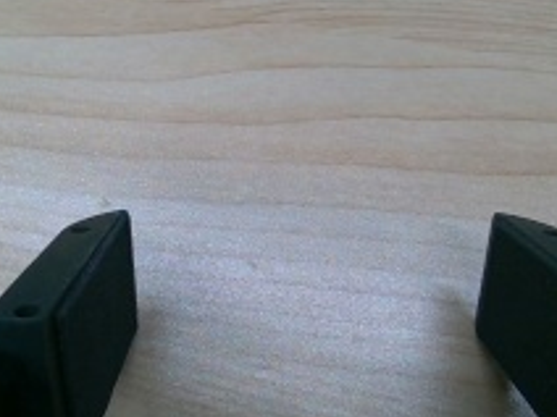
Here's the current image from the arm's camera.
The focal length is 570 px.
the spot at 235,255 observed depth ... 112 millimeters.
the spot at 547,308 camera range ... 76 millimeters.
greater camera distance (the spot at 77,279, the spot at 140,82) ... The spot at 140,82.
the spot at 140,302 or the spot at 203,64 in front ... The spot at 140,302.
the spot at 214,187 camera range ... 120 millimeters.
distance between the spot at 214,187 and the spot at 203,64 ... 35 millimeters.
